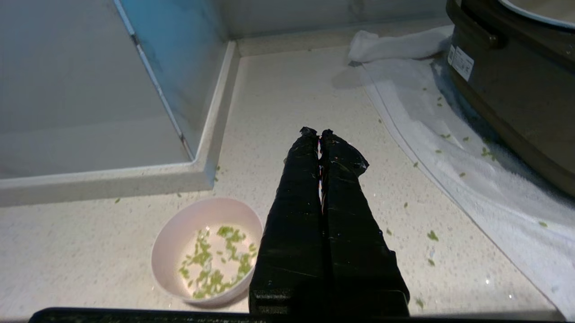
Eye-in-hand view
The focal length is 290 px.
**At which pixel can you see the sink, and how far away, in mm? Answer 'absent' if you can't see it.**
absent

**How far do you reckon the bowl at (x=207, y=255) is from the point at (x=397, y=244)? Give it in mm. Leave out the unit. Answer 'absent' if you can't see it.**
216

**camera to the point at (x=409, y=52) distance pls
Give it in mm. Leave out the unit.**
586

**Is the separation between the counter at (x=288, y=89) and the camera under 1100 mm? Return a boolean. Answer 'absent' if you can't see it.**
True

